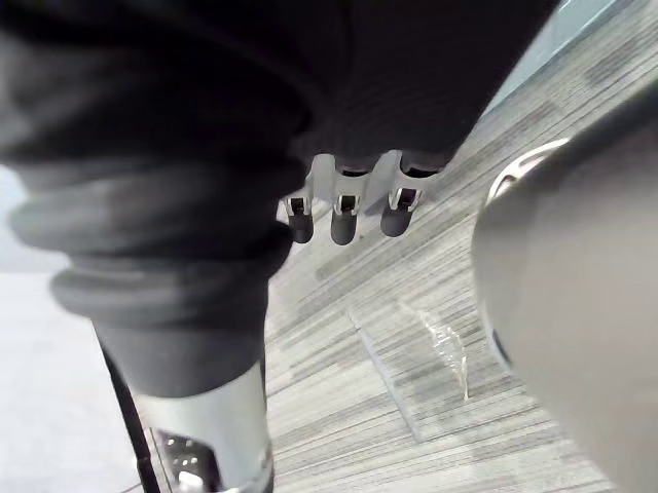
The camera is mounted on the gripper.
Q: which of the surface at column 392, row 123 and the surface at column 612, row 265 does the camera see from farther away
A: The surface at column 612, row 265
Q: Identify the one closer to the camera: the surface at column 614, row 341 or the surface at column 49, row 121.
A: The surface at column 49, row 121
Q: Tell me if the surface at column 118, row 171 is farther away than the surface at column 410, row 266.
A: No
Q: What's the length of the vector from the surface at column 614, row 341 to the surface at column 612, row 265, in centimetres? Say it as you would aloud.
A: Three centimetres
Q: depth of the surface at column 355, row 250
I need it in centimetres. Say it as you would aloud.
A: Sixty-eight centimetres
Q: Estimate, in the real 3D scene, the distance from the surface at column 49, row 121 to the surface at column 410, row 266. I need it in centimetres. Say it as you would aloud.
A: Sixty-three centimetres
